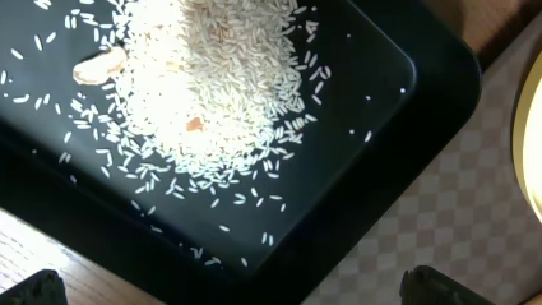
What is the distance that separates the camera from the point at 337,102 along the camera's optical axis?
0.231 m

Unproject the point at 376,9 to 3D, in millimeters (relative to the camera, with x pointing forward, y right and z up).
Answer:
(212, 53, 72)

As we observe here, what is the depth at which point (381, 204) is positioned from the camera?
223 mm

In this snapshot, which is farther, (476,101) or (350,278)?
(350,278)

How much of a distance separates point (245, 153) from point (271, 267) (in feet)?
0.240

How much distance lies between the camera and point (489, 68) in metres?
0.243

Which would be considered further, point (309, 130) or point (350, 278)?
point (350, 278)

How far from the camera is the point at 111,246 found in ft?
0.684

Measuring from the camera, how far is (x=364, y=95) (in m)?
0.233

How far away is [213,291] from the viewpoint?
0.242 m

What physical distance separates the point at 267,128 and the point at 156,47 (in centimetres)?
7.2

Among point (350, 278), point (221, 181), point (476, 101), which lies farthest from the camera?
point (350, 278)

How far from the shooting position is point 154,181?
0.734 ft

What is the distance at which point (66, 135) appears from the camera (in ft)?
0.677

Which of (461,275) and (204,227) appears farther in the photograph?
(461,275)

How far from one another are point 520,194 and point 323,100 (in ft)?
0.482

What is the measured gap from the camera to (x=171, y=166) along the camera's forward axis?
22.3 cm

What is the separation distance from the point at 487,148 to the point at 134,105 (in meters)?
0.207

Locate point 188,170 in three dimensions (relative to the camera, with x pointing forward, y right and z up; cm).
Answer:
(22.5, -4.6, -1.0)

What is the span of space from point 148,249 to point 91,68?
4.04 inches

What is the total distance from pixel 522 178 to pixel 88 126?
250 mm

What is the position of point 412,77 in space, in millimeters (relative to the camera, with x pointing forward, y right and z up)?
(235, 77, 42)

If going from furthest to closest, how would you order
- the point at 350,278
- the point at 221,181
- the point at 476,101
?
the point at 350,278, the point at 221,181, the point at 476,101
